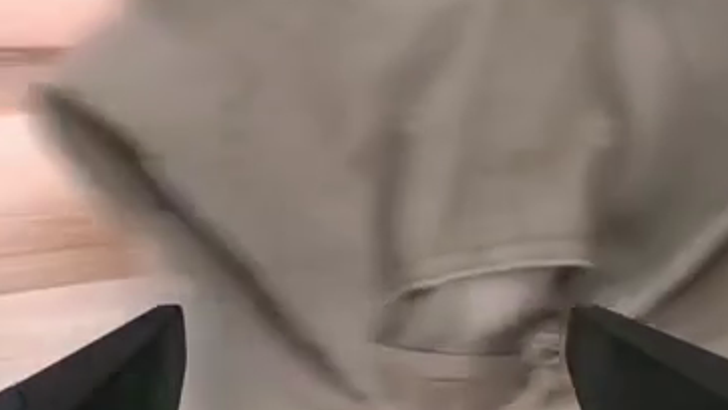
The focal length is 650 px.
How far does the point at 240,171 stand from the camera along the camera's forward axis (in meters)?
0.180

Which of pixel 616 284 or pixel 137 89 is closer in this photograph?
pixel 137 89

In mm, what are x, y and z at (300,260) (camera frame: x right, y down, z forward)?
(-18, 16, 185)

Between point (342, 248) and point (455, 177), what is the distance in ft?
0.126

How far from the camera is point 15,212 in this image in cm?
16.8

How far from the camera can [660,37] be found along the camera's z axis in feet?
0.654

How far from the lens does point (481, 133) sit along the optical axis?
0.192 meters

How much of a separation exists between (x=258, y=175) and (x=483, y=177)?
6.5 centimetres

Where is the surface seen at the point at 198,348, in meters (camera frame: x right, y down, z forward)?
(-0.048, 0.041, 0.183)

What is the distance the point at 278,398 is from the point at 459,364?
55mm

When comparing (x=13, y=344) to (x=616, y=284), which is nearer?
(x=13, y=344)

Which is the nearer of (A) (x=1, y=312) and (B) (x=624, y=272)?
(A) (x=1, y=312)

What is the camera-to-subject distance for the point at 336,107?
18.4 cm

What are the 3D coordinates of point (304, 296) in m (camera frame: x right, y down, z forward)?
(-0.017, 0.026, 0.185)

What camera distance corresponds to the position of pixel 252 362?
186 millimetres

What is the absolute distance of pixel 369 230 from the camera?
19.0 centimetres

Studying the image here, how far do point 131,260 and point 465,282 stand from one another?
9.6cm

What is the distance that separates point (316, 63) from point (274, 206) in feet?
0.136

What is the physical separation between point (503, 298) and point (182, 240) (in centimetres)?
9.5

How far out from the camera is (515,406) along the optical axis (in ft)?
0.654

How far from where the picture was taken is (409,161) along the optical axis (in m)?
0.189
